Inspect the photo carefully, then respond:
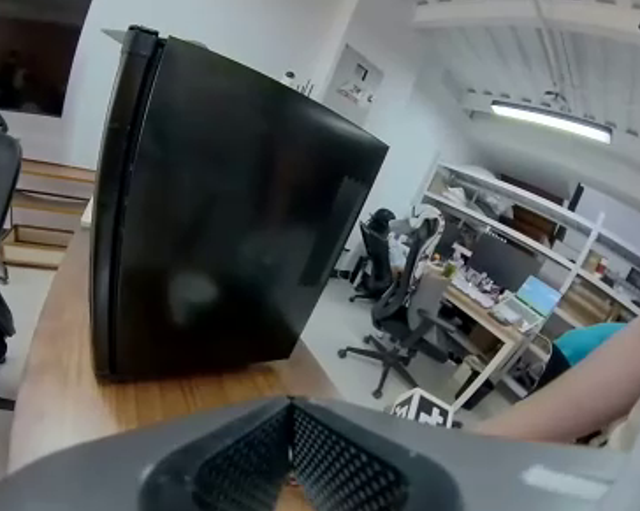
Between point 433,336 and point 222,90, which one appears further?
point 433,336

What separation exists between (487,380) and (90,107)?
347.6 cm

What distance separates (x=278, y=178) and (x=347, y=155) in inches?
4.43

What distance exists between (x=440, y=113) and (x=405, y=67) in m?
0.978

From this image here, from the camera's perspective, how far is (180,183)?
0.852 feet

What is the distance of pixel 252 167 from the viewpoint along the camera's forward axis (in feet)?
0.988

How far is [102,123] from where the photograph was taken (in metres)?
1.284

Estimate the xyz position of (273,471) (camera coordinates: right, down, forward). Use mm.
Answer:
(-16, 87, 87)

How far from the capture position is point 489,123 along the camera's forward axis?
328.7 centimetres

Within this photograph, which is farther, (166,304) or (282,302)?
(282,302)

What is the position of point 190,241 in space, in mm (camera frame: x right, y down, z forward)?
(-157, -19, 299)

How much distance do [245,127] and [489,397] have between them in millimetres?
3075

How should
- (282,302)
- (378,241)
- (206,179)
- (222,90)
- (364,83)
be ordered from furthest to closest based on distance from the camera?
(378,241) → (364,83) → (282,302) → (206,179) → (222,90)

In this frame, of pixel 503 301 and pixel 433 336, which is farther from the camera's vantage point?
pixel 503 301

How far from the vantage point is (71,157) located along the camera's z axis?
123.9 cm

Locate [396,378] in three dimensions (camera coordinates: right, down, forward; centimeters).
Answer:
(60.0, 92.7, 189.5)

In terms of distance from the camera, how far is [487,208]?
3.689 meters

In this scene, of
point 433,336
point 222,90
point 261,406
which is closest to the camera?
point 261,406

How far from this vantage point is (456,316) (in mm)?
3018

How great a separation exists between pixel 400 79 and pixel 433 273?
1888 mm

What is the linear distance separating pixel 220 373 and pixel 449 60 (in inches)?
144.49

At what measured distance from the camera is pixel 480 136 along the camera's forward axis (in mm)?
3396

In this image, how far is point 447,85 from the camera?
2.833 metres
